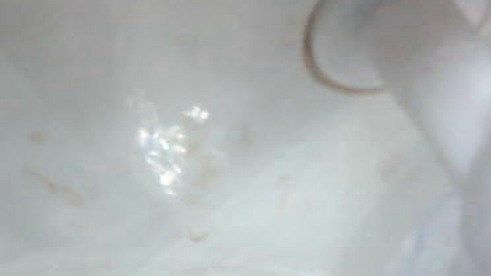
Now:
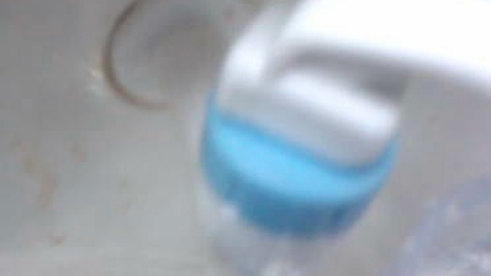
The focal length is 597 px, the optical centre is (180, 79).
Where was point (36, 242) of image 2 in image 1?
[176, 239]
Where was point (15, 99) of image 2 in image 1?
[199, 70]
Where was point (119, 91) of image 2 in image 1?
[312, 70]
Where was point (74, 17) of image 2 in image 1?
out of view
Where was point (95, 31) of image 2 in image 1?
out of view
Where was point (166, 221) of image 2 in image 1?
[317, 227]
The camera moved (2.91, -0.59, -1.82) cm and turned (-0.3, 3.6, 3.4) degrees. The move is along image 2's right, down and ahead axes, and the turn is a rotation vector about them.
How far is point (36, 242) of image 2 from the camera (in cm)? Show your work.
In image 1: (176, 239)
Lens distortion: small
With the camera's turn undone = (176, 239) rotated by (0.3, -3.6, -3.4) degrees = (148, 237)
Parallax in x = 148 − 36 = 112 px
Pixels from centre = 148 − 180 = -32 px
Depth = (focal length × move right − pixels from centre × move ahead) ÷ parallax = (597 × 2.91 − (-32) × (-1.82)) ÷ 112 = (1737.27 − 58.24) ÷ 112 = 1679.03 ÷ 112 = 15.0 cm
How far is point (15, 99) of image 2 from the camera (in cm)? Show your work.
In image 1: (199, 70)
Lens distortion: small
With the camera's turn undone = (199, 70) rotated by (0.3, -3.6, -3.4) degrees = (161, 67)
Parallax in x = 161 − 15 = 146 px
Pixels from centre = 161 − 180 = -19 px
Depth = (focal length × move right − pixels from centre × move ahead) ÷ parallax = (597 × 2.91 − (-19) × (-1.82)) ÷ 146 = (1737.27 − 34.58) ÷ 146 = 1702.69 ÷ 146 = 11.7 cm
